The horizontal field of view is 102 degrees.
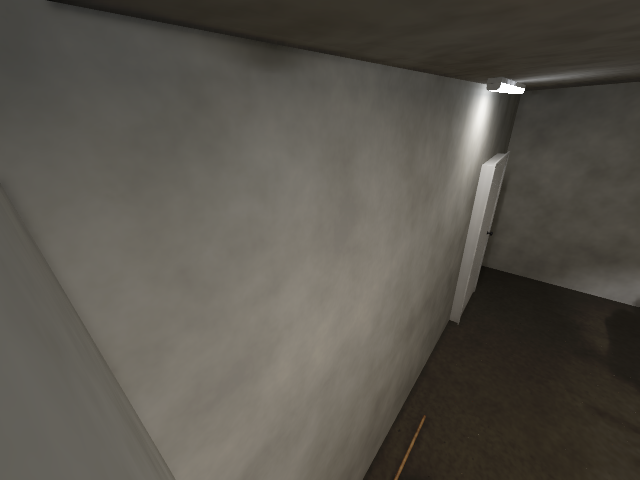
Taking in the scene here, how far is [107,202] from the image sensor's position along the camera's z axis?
399 mm

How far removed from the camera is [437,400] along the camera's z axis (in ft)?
8.27

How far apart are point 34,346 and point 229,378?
713 millimetres

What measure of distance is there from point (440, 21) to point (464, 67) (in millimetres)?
737

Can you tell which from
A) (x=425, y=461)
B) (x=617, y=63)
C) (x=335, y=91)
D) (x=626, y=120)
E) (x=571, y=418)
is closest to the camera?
(x=335, y=91)

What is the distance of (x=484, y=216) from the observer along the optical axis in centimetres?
288.7

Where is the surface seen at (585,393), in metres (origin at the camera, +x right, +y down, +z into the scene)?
(2.566, 1.484, 2.504)

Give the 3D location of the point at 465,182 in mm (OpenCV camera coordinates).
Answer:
(1250, -494, 2226)

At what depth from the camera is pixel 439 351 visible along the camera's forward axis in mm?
3027

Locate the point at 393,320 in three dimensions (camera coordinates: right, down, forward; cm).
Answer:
(46.3, 50.7, 163.1)

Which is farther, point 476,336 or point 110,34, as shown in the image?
point 476,336

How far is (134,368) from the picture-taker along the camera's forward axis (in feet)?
1.61

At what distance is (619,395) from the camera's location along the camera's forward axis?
2.47 metres

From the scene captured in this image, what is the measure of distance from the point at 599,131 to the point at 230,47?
14.935 ft

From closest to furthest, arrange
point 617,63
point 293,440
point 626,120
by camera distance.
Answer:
point 293,440 < point 617,63 < point 626,120

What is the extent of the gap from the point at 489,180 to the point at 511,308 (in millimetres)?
2076

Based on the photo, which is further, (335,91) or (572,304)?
(572,304)

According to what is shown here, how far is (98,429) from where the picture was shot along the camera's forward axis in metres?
0.10

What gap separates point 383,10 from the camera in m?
0.40

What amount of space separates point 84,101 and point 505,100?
3.51 metres

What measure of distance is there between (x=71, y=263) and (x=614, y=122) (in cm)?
487.8

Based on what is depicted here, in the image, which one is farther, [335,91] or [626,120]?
[626,120]

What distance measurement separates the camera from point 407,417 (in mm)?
2397
